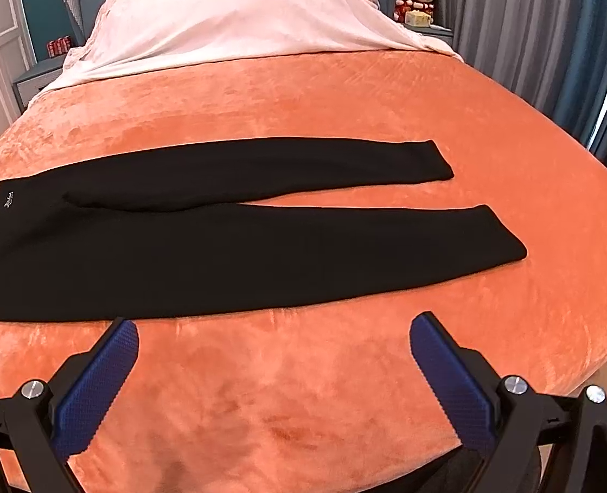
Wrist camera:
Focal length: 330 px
Prompt: Looking at this photo, what's the depth of the spot at [364, 51] (inches)?
Response: 42.8 inches.

Prompt: Give me the depth of the spot at [490, 49]. (in inches)
Response: 55.7 inches.

Prompt: Seen from the camera, which is farther off, the spot at [231, 282] or the spot at [91, 40]?
Response: The spot at [91, 40].

Prompt: Which one is less deep in the scene, the spot at [422, 256] or the spot at [429, 49]?
Response: The spot at [422, 256].

Prompt: From this vantage point, how far off is the spot at [386, 13] (inches)?
Response: 64.3 inches.

